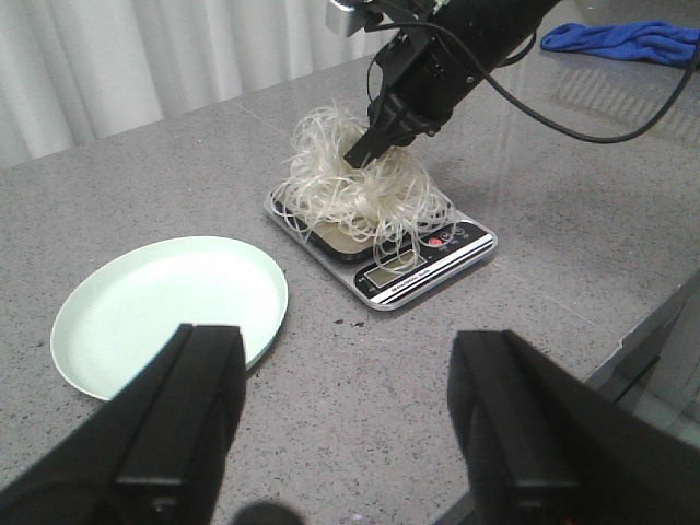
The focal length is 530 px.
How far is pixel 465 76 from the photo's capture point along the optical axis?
397mm

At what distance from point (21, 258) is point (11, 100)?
23.9 centimetres

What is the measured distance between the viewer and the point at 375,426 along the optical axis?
36.5 centimetres

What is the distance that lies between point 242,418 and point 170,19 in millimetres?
582

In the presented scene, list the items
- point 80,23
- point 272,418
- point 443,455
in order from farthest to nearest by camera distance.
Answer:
point 80,23
point 272,418
point 443,455

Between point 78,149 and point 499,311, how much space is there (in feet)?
1.870

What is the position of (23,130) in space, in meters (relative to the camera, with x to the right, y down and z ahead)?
(-0.407, -0.134, 0.672)

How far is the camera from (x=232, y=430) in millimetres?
103

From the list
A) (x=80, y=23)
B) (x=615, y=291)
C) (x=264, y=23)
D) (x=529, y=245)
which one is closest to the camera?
(x=615, y=291)

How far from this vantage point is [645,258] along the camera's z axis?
1.611ft

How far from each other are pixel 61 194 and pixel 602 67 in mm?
802

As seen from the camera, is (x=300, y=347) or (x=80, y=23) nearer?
(x=300, y=347)

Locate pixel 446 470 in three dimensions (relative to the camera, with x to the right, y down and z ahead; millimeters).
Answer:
(60, 146, 338)

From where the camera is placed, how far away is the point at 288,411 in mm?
376

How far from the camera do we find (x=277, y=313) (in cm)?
43.2

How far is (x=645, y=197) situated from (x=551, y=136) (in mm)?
154

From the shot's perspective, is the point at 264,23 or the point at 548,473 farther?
the point at 264,23

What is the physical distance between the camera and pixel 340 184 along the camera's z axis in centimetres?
47.8

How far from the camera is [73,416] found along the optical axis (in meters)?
0.379

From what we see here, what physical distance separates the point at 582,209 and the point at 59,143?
640 millimetres

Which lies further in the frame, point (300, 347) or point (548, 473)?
point (300, 347)

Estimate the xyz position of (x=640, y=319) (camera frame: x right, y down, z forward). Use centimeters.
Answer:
(23.2, 6.5, 43.3)

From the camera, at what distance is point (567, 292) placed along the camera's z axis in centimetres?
46.0
